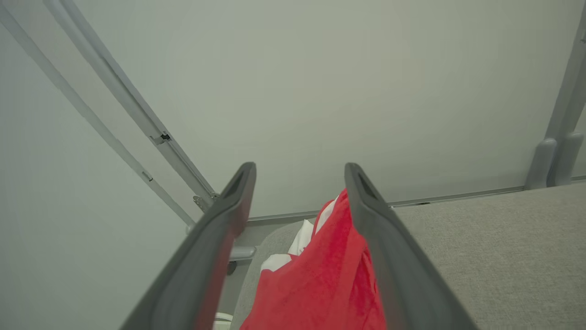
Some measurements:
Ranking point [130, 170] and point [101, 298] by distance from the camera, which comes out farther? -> point [130, 170]
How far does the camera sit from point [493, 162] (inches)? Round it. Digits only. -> 22
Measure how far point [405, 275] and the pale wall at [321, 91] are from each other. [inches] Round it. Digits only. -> 19
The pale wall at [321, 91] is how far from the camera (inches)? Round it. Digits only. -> 20
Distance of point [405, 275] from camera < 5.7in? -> Yes.
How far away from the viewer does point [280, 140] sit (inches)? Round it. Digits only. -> 24
